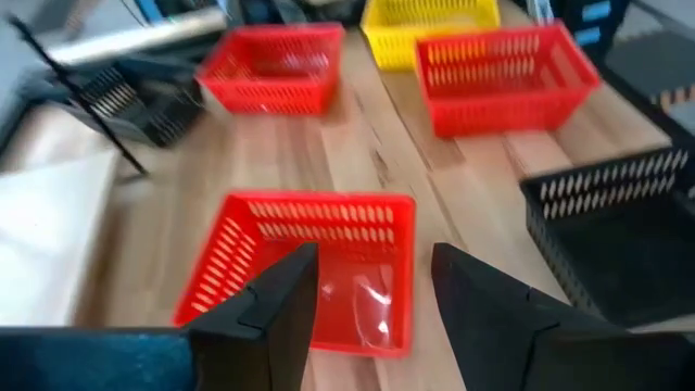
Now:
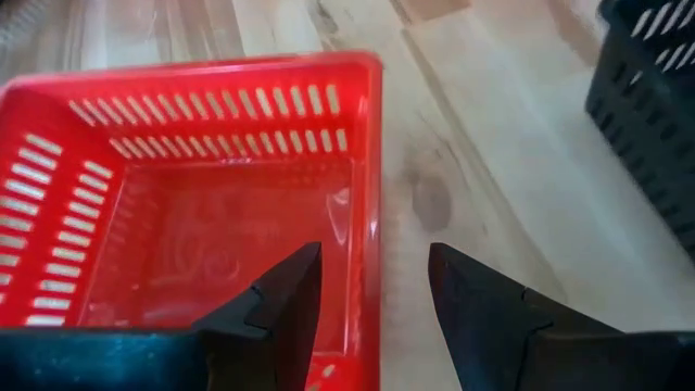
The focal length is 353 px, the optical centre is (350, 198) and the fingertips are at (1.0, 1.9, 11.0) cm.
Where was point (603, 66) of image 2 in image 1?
[527, 209]
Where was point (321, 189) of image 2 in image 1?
[377, 264]
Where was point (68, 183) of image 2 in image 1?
[240, 247]
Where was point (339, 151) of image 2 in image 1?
[389, 243]
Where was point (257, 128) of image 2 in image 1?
[344, 226]
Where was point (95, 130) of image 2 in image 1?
[257, 219]
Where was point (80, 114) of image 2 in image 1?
[253, 210]
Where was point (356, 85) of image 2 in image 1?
[403, 212]
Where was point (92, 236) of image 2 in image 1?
[243, 279]
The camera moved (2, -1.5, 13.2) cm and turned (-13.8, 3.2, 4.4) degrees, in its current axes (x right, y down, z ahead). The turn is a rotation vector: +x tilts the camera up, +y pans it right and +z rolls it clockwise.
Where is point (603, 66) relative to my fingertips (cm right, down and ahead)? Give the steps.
Same point in image 1: (527, 209)
Lens distortion: small
Without the rotation = (527, 209) rotated by (13.8, -3.2, -4.4) degrees = (504, 111)
Disparity in x = 504 − 603 = -99 px
Pixels from centre = 504 − 350 = 154 px
Depth = (focal length × move right − pixels from centre × move ahead) / disparity = (353 × 2 − 154 × 13.2) / (-99) = (706 − 2032.8) / (-99) = -1326.8 / (-99) = 13.4 cm
Right of the camera ≈ 9.8 cm
Down from the camera ≈ -5.1 cm
From the fingertips = (right, down, depth) − fingertips = (9.8, -5.1, 13.4) − (1.0, 1.9, 11.0) = (8.8, -7.0, 2.4) cm
Would the fingertips close on that exact spot? no
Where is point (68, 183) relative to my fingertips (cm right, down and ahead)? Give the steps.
Same point in image 1: (240, 247)
Lens distortion: small
Without the rotation = (240, 247) rotated by (13.8, -3.2, -4.4) degrees = (220, 171)
Disparity in x = 220 − 68 = 152 px
Pixels from centre = 220 − 350 = -130 px
Depth = (focal length × move right − pixels from centre × move ahead) / disparity = (353 × 2 − (-130) × 13.2) / 152 = (706 − (-1716)) / 152 = 2422 / 152 = 15.9 cm
Right of the camera = (x − centre x) × depth / focal length = (68 − 350) × 15.9 / 353 = -12.7 cm
Down from the camera = (y − centre y) × depth / focal length = (183 − 198) × 15.9 / 353 = -0.7 cm
From the fingertips = (right, down, depth) − fingertips = (-12.7, -0.7, 15.9) − (1.0, 1.9, 11.0) = (-13.7, -2.6, 4.9) cm
Would the fingertips close on that exact spot? no
